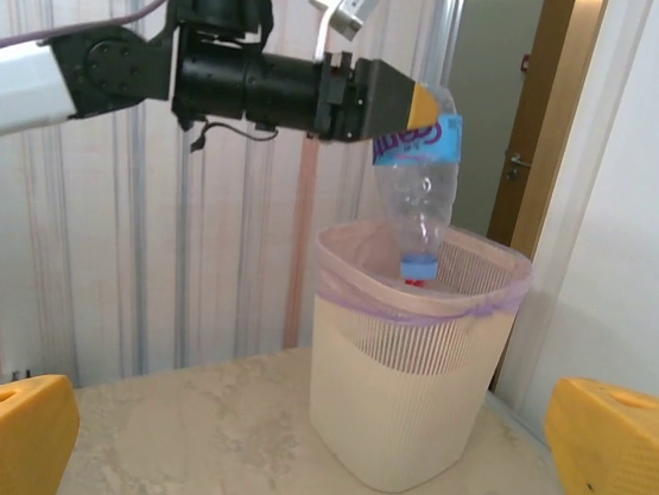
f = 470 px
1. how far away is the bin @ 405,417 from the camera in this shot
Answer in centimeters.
Around 57 cm
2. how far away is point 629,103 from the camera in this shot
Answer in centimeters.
Around 68 cm
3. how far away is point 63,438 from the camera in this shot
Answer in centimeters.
Around 9 cm
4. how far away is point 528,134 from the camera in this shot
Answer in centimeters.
Around 200 cm
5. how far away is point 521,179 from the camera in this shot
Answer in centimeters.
Around 204 cm
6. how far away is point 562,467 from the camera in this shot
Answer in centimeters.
Around 9 cm
